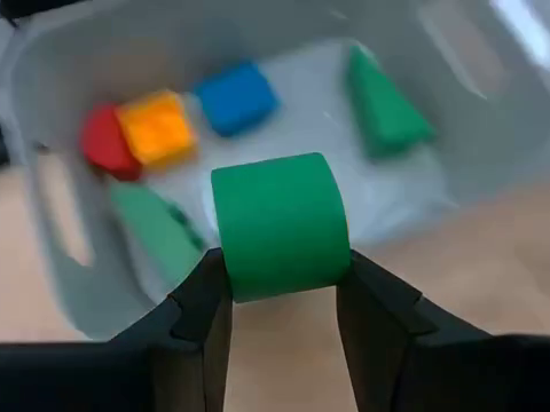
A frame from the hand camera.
How wide does the hand have to open to take the small orange block located at (154, 121) in centimetres? Number only.
3.2
please estimate depth for the small orange block located at (154, 121)
I need it in centimetres. Number only.
19.4
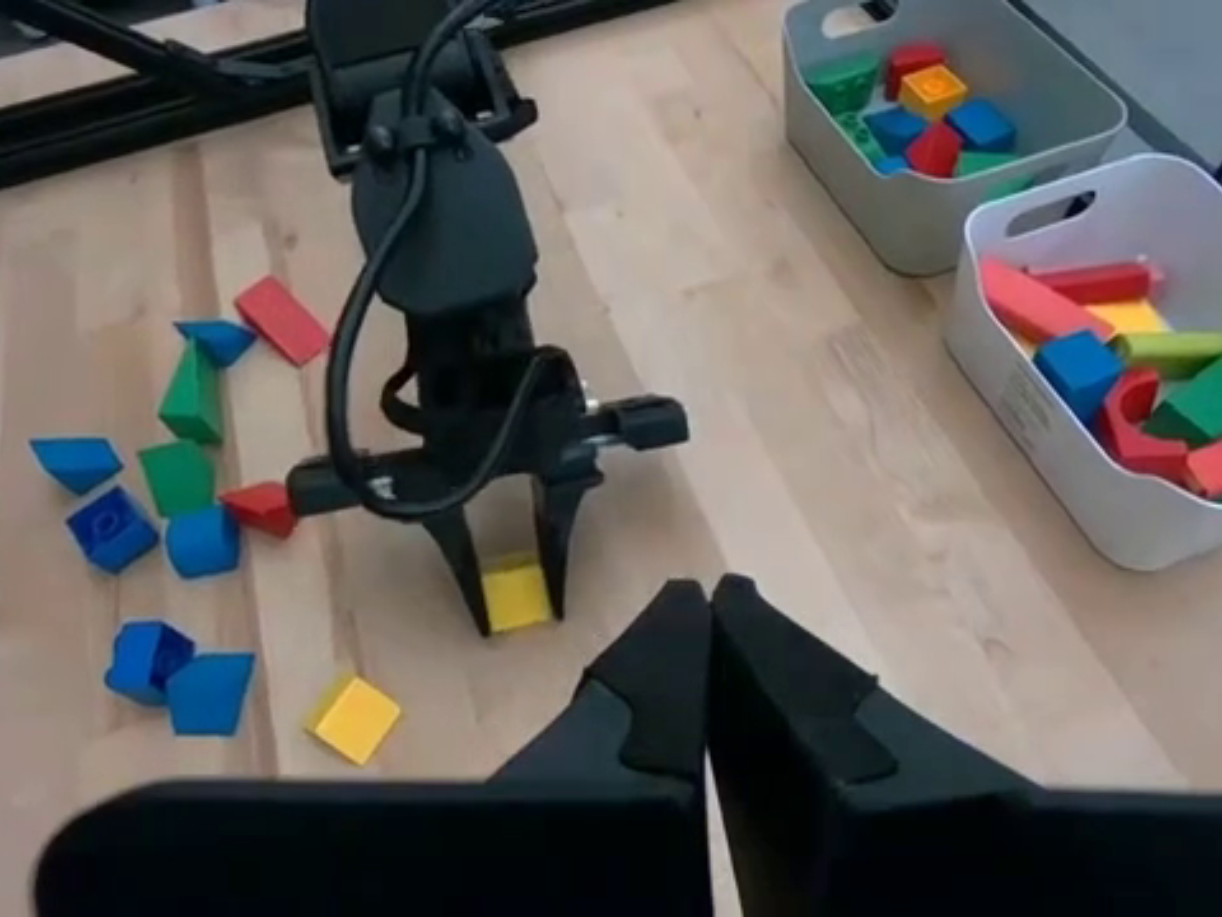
How wide does the hand have to open to take the small blue block located at (113, 533) in centimetres? Number only.
3.5
please estimate depth for the green block located at (176, 467)
I need it in centimetres. Number only.
45.1
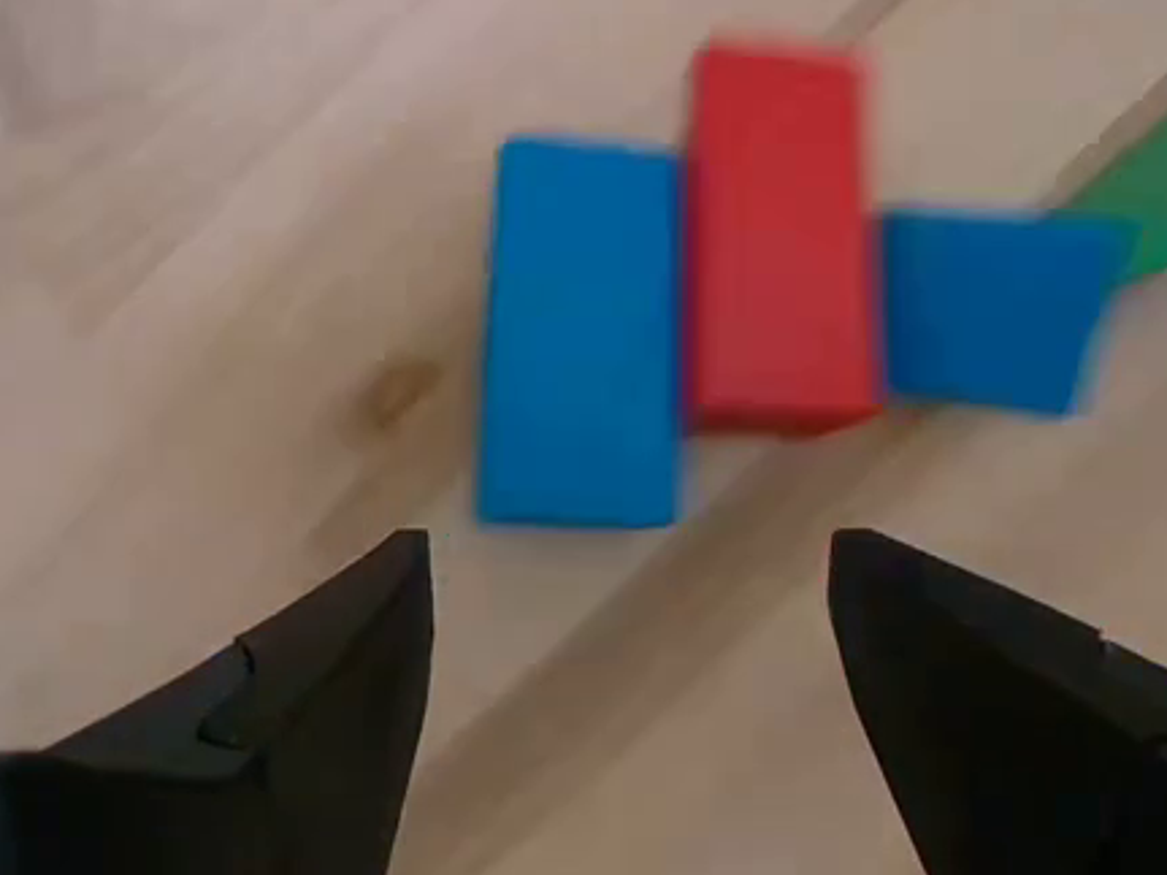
How wide does the hand have to open to take the blue block located at (580, 364) in centimetres? Number only.
2.7
please estimate depth for the blue block located at (580, 364)
I need it in centimetres. Number only.
12.5
